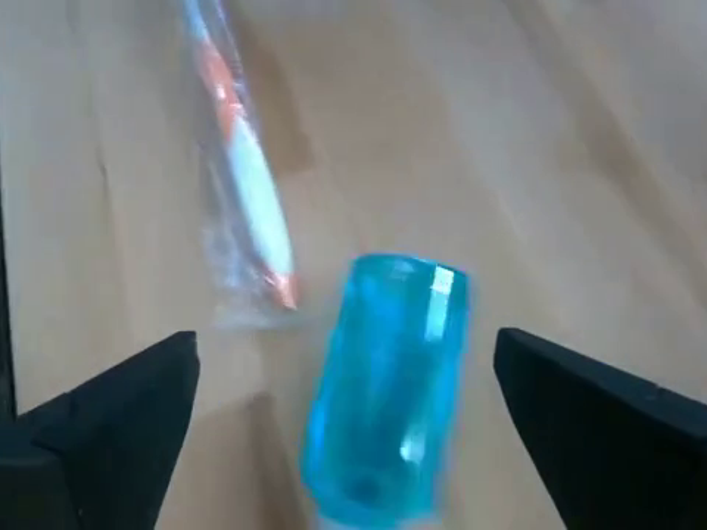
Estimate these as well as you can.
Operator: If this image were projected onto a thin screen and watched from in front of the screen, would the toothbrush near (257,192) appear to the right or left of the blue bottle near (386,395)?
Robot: left
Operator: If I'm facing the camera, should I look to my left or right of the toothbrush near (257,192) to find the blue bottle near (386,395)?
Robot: left
